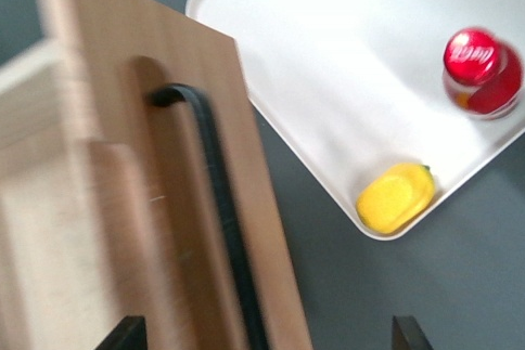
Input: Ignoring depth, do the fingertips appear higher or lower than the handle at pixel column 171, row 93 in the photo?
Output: lower
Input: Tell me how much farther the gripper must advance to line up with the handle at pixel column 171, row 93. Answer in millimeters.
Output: 46 mm
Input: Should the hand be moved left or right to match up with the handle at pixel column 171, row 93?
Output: left
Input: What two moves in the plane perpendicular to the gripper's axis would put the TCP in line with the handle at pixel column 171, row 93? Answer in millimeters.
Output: 45 mm to the left; 88 mm up
